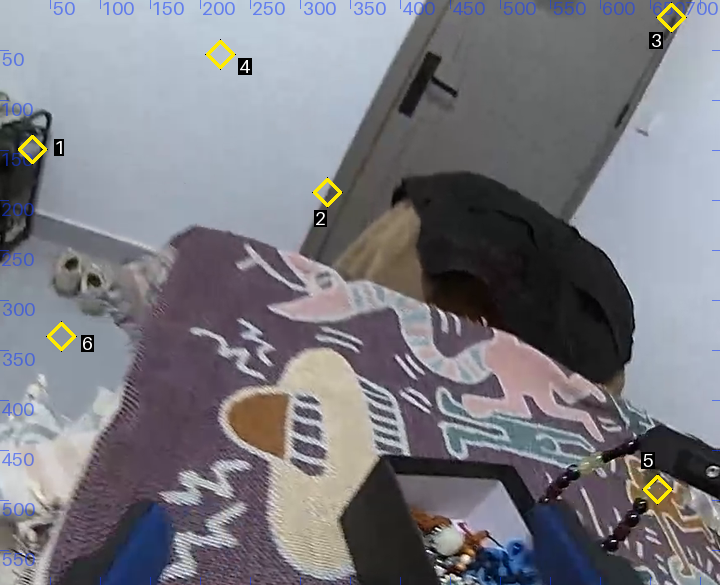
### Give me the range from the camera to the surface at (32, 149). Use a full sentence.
Seen from the camera, the surface at (32, 149) lies at a depth of 1.46 meters.

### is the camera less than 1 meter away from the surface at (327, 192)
No.

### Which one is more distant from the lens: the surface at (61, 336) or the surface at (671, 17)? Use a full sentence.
Of the pair the surface at (61, 336) and the surface at (671, 17), the one farther out is the surface at (671, 17).

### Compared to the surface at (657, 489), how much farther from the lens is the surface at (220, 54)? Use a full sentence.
The camera's distance to the surface at (220, 54) is greater than its distance to the surface at (657, 489) by 0.98 meters.

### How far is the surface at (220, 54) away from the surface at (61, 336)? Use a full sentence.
Measured point to point, the surface at (220, 54) and the surface at (61, 336) are 1.00 meters apart.

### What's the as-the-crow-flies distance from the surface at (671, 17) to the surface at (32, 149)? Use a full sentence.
The surface at (671, 17) and the surface at (32, 149) sit about 2.39 meters from each other.

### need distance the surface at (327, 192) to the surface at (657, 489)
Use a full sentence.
The surface at (327, 192) and the surface at (657, 489) sit about 1.45 meters from each other.

